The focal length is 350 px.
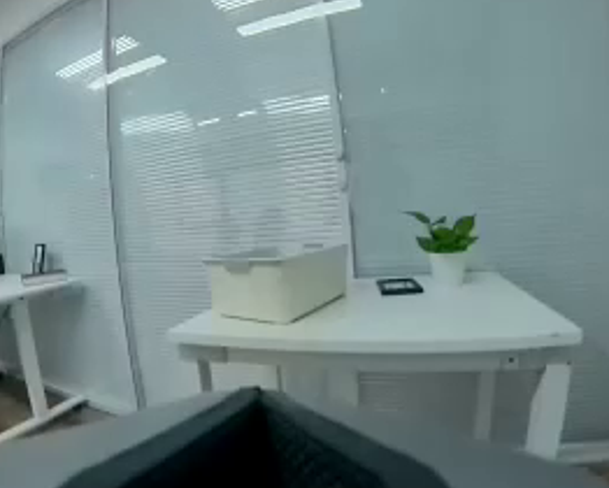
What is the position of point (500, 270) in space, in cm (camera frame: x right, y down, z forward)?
(65.2, 9.4, 109.5)

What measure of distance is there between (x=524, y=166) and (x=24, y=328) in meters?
2.21

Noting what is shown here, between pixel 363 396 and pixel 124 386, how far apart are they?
122.5cm

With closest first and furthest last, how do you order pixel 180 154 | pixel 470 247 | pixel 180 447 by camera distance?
1. pixel 180 447
2. pixel 470 247
3. pixel 180 154

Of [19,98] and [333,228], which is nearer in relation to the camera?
[333,228]

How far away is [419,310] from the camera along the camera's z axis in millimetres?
776

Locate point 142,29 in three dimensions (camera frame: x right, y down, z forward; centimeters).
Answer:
(-75.1, -100.7, 137.9)

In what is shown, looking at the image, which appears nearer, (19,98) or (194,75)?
(194,75)

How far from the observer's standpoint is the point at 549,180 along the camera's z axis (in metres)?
1.02

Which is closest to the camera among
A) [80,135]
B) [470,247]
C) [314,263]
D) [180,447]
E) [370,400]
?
[180,447]

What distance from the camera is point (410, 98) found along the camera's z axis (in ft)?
3.66

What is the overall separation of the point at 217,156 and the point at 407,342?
1039 mm

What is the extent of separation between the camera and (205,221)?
1384mm

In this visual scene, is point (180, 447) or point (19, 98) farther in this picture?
point (19, 98)

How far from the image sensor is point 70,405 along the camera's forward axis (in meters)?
1.62

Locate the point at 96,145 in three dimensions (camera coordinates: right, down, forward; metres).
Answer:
(-1.019, -0.478, 1.516)

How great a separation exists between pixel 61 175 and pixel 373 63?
1.64 meters

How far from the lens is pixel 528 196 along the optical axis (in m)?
1.04

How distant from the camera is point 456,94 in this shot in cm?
106.9

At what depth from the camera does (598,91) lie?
3.050 feet

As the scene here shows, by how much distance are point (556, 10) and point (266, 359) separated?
141.7 cm

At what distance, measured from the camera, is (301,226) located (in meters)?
1.27

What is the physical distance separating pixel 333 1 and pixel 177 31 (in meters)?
0.70
